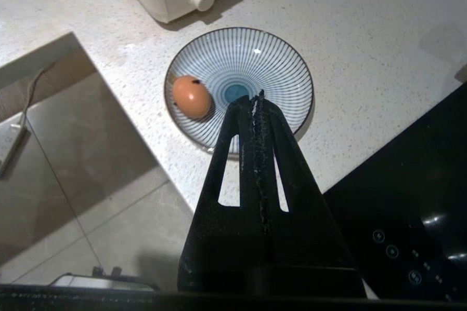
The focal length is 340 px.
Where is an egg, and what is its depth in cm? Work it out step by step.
Location: (191, 97)
Endpoints: (177, 78), (205, 115)
Size in pixels = √((205 - 177)² + (115 - 78)²) = 46 px
Physical size ≈ 5.5 cm
Distance from the camera = focal length × physical size / size in pixels = 340 × 5.5 / 46 = 40.7 cm
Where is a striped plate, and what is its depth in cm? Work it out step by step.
Location: (240, 59)
Endpoints: (166, 102), (307, 69)
Size in pixels = √((307 - 166)² + (102 - 69)²) = 145 px
Physical size ≈ 17.9 cm
Distance from the camera = focal length × physical size / size in pixels = 340 × 17.9 / 145 = 42.0 cm
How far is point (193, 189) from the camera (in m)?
0.388
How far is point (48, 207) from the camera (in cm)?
121.7
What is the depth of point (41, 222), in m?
1.192
